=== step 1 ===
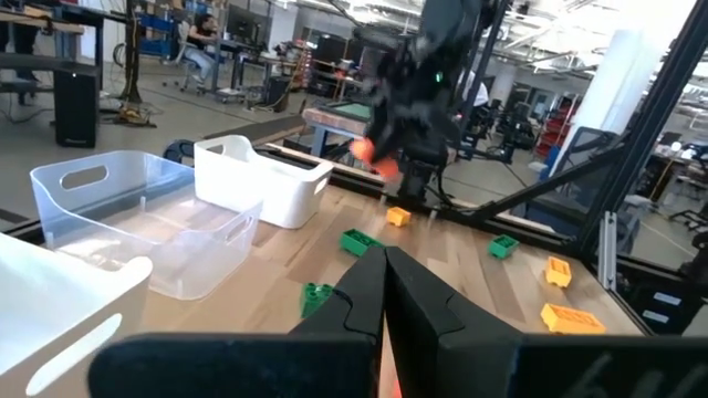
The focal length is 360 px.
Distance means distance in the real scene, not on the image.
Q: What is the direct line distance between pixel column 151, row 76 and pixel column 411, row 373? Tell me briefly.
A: That's roughly 6210 mm.
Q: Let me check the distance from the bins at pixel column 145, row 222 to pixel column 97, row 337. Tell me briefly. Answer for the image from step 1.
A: About 265 mm, straight-line.
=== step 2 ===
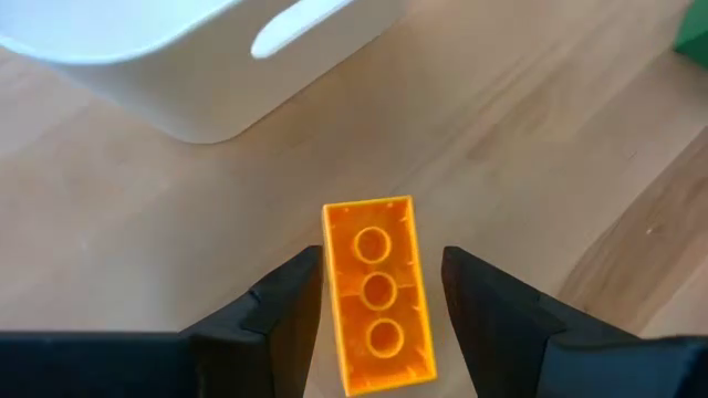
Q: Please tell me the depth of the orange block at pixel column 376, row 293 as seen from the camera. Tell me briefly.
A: Roughly 112 mm.
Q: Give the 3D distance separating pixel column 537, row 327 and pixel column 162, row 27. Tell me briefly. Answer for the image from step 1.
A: Best guess: 5473 mm.
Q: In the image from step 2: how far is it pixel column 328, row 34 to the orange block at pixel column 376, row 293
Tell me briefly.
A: Around 88 mm.
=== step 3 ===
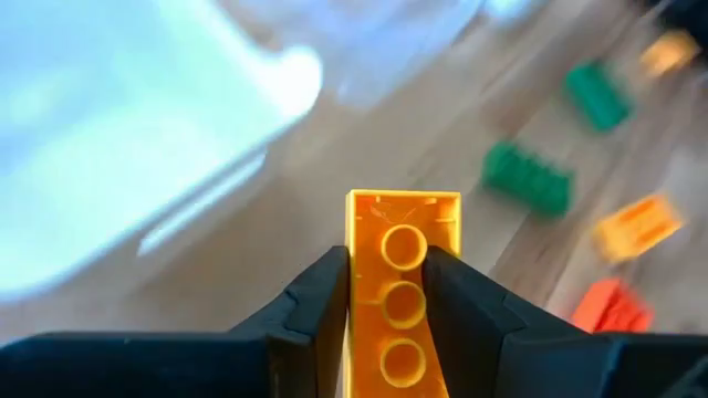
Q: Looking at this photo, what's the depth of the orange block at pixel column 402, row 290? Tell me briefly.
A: 98 mm, roughly.
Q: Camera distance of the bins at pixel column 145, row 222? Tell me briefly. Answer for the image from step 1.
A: It's about 447 mm away.
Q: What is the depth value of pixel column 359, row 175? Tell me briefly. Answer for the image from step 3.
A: 234 mm.
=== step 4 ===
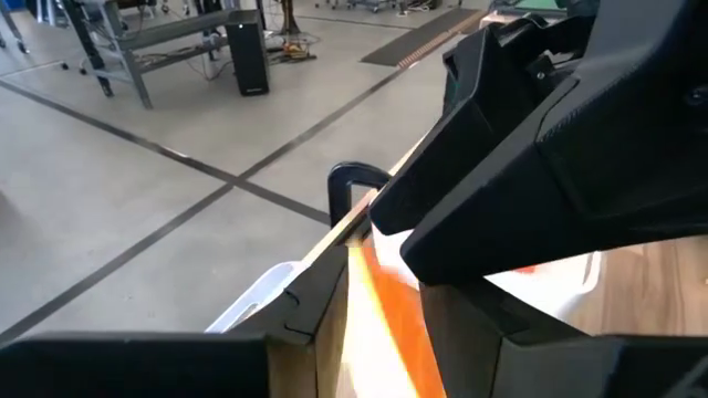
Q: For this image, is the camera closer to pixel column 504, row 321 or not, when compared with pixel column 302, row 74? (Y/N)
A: Y
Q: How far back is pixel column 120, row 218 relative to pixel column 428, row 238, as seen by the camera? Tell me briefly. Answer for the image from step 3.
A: Roughly 77 mm farther from the camera.
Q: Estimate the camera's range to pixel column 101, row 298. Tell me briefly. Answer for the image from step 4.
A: I'd say 1407 mm.
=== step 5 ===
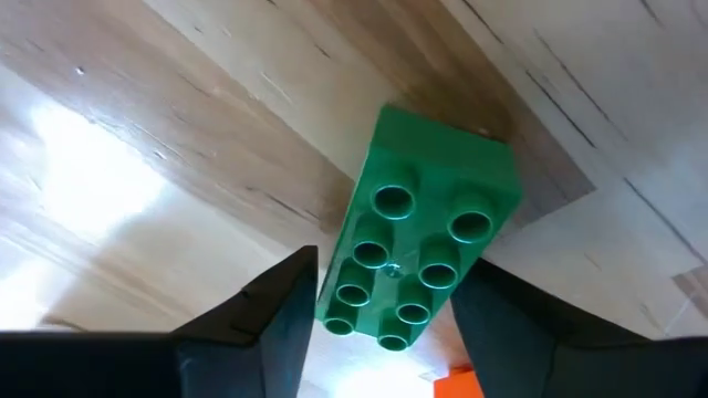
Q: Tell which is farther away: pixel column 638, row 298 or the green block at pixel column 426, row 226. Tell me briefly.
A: Pixel column 638, row 298 is more distant.
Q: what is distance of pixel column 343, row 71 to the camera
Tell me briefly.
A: 78 mm.
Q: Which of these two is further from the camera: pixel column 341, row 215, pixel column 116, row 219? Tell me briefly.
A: Pixel column 116, row 219 is the more distant one.
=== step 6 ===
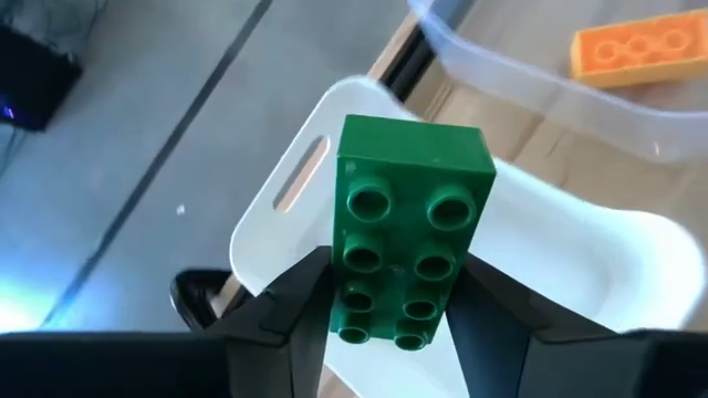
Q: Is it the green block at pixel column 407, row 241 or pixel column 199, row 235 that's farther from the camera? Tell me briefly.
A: Pixel column 199, row 235 is further away.
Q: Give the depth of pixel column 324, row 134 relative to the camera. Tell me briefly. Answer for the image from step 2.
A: Looks like 151 mm.
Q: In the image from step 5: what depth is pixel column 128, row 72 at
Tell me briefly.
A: Approximately 87 mm.
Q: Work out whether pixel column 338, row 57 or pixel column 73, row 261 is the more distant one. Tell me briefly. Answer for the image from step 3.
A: I think pixel column 338, row 57.
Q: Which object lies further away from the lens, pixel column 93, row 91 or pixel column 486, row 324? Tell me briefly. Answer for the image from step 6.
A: Pixel column 93, row 91.
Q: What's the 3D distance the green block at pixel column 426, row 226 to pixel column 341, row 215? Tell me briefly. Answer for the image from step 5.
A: I'd say 36 mm.
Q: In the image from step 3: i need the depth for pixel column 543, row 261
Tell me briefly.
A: Roughly 254 mm from the viewpoint.
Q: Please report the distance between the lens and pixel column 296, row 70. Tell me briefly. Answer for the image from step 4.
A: Depth: 3454 mm.
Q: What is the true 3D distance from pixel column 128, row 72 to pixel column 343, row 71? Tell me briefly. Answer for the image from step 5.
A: I get 54 mm.
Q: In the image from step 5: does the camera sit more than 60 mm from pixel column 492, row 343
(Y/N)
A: Y
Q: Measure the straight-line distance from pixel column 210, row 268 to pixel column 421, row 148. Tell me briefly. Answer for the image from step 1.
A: About 483 mm apart.
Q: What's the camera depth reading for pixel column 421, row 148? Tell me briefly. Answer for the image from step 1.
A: Around 707 mm.
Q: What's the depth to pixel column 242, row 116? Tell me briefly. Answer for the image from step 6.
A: I'd say 1505 mm.
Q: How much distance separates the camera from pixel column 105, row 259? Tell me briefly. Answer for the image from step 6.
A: It's about 1633 mm away.
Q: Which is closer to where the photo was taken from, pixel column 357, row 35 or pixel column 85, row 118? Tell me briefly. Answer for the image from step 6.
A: Pixel column 357, row 35.
